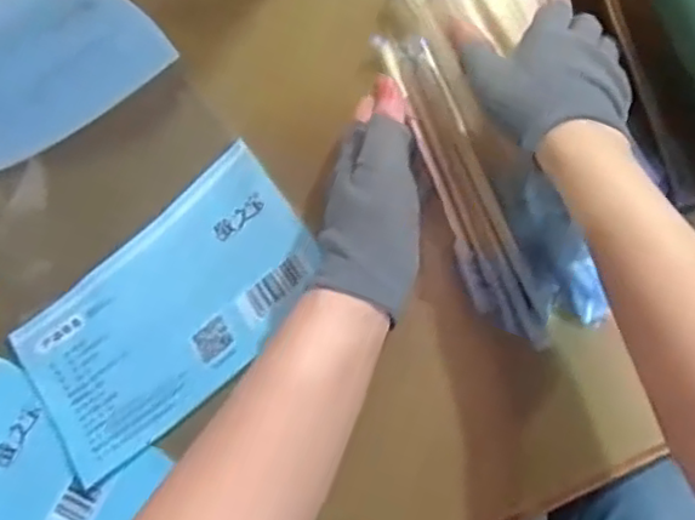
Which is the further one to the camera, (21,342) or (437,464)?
(21,342)

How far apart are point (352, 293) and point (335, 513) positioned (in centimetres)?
16.1

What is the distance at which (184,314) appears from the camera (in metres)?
0.540

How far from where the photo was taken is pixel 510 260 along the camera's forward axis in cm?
47.7

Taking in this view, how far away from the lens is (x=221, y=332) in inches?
20.58

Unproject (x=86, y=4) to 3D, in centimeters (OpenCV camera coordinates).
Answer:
(-17.6, -17.9, 53.6)

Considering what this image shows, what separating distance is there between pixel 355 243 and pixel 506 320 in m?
0.138

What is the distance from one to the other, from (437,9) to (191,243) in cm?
23.4

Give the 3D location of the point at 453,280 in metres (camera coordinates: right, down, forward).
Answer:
(0.074, 0.013, 0.514)

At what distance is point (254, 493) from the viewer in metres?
0.382

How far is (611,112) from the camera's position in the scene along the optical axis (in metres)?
0.408

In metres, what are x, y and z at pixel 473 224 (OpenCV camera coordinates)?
(0.085, -0.024, 0.494)

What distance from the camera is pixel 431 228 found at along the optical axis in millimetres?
518

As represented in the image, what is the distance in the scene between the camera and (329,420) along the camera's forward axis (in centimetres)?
39.7

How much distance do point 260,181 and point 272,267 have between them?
0.064m

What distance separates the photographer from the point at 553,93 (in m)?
0.398

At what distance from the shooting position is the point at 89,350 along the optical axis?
1.787 feet

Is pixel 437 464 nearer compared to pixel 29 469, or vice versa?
pixel 437 464

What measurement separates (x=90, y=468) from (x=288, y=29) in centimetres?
32.7
